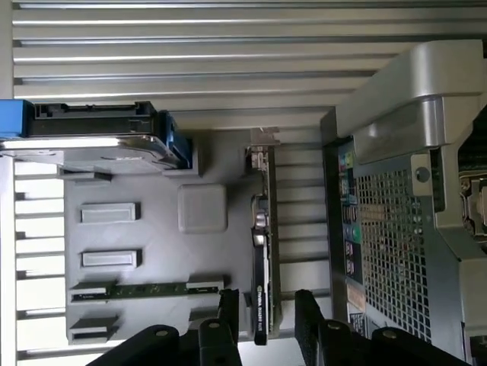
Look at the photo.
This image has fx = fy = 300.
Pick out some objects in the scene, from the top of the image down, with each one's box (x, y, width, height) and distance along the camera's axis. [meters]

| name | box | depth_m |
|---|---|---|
| gray metal computer case | [321, 40, 166, 321] | 0.193 |
| gray plastic tray | [65, 131, 196, 208] | 0.307 |

